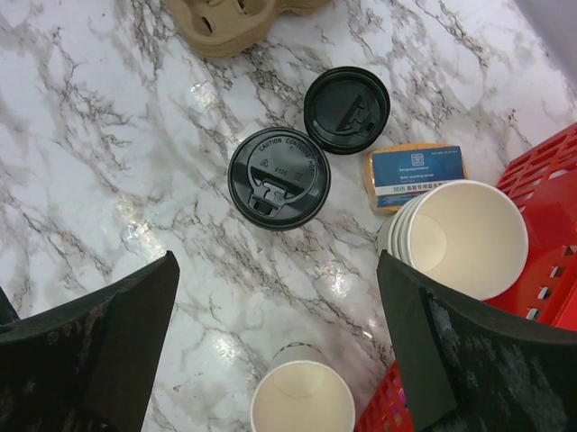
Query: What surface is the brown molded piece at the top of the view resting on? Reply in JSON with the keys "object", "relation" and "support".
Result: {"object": "brown molded piece", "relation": "on", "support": "white marble-patterned surface"}
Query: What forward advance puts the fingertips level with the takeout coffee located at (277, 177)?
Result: 13.9 cm.
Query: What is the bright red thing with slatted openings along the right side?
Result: A plastic basket
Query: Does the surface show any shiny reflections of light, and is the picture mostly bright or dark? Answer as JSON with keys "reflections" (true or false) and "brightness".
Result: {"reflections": true, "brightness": "bright"}
